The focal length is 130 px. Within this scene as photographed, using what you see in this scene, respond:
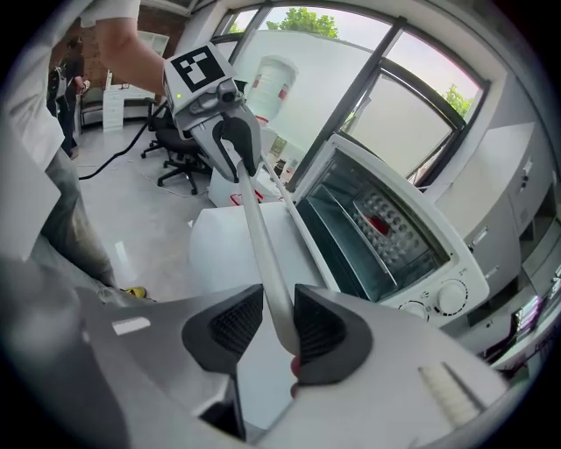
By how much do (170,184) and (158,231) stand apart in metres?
0.582

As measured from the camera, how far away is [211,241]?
24.4cm

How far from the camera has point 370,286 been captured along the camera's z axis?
222 millimetres

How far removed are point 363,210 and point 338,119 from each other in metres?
0.901

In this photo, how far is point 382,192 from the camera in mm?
364

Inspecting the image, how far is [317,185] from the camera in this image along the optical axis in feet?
1.155

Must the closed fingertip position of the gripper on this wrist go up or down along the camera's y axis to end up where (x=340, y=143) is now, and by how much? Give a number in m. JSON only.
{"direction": "up", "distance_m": 0.227}

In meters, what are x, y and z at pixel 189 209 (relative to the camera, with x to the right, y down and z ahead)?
(-0.777, -0.101, 1.054)

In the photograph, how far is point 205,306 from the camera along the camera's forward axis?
2.37 inches

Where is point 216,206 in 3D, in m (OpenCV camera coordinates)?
(-0.592, -0.136, 1.213)

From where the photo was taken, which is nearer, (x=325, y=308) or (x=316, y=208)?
(x=325, y=308)

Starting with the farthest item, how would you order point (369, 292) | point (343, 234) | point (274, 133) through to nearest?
1. point (274, 133)
2. point (343, 234)
3. point (369, 292)

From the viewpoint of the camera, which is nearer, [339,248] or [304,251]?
[339,248]

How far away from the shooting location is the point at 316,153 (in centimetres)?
107.4

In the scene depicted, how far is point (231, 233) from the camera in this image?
277 millimetres

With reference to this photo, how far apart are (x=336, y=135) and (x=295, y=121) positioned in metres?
1.132

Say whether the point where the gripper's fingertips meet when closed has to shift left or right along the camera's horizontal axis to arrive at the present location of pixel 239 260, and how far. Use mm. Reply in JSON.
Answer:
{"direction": "left", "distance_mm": 64}

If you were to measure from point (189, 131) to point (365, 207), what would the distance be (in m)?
0.523

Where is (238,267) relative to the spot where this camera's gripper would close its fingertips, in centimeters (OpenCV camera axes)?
(-6.3, 3.3, 12.3)

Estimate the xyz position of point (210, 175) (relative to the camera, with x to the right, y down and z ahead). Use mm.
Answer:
(-802, -539, 1462)

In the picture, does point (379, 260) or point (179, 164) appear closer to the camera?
point (379, 260)

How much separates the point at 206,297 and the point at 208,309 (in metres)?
0.013

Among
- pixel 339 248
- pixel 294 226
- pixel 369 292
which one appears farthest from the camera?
pixel 294 226

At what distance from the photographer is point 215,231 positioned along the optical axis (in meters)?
0.263

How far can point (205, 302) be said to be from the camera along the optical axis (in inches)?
2.50

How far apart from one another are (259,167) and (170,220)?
2.839 feet

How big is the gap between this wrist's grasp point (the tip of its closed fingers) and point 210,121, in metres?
0.216
